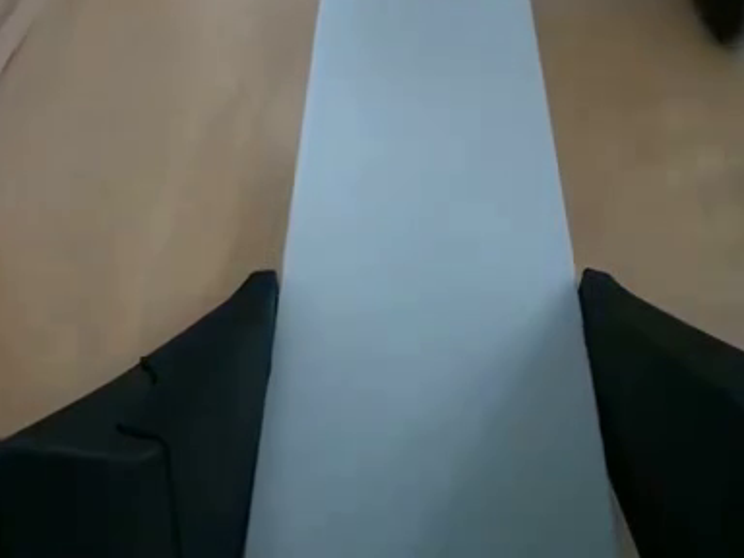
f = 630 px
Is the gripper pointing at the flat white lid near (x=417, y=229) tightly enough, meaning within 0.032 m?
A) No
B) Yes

B

